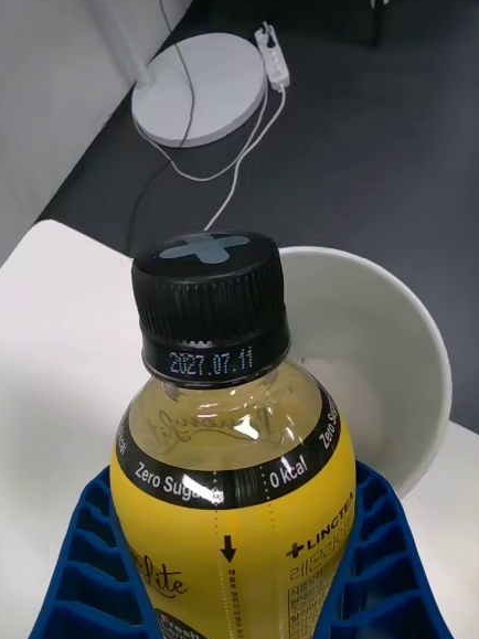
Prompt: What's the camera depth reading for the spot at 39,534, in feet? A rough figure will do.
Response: 2ft.

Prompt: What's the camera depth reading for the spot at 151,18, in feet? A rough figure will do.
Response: 6ft.

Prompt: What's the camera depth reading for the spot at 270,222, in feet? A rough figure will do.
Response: 5ft.

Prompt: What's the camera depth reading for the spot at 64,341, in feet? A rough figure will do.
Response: 2ft.

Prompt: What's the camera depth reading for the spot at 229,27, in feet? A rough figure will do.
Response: 6ft.

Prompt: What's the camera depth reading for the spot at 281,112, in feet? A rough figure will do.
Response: 5ft.

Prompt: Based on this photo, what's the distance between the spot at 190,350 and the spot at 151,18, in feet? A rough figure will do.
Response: 7ft.

